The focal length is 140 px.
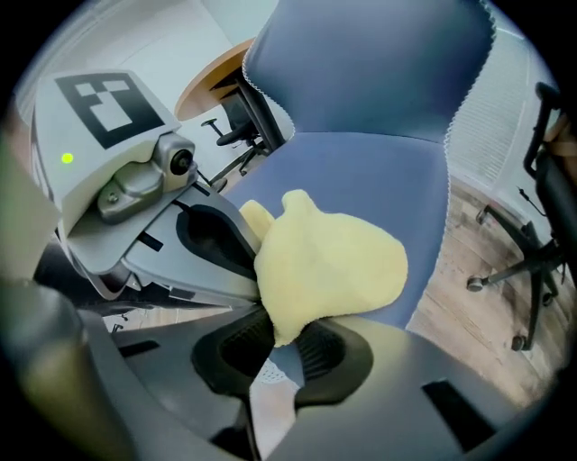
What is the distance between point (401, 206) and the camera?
0.404 ft

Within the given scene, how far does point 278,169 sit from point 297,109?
18.7cm

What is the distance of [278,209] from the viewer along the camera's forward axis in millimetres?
195

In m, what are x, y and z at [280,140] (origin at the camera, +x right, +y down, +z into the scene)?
(-0.041, -0.461, 0.582)

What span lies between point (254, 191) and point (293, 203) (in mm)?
150

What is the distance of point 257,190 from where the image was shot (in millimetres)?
243

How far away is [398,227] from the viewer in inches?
4.54

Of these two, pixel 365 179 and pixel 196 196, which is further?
pixel 365 179

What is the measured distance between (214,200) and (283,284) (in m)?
0.08

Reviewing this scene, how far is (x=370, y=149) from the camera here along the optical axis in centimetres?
18.6

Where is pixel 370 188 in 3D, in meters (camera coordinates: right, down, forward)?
(0.103, -0.059, 0.151)

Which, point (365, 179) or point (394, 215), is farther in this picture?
point (365, 179)

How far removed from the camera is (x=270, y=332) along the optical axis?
0.09 metres

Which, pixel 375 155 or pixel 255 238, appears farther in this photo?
pixel 375 155

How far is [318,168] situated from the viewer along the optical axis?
0.21m

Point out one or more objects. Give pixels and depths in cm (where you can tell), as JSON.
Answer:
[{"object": "seat", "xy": [370, 162], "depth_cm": 17.3}, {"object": "cloth", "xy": [329, 266]}]

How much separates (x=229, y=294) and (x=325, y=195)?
0.16m

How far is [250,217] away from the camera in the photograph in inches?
5.47
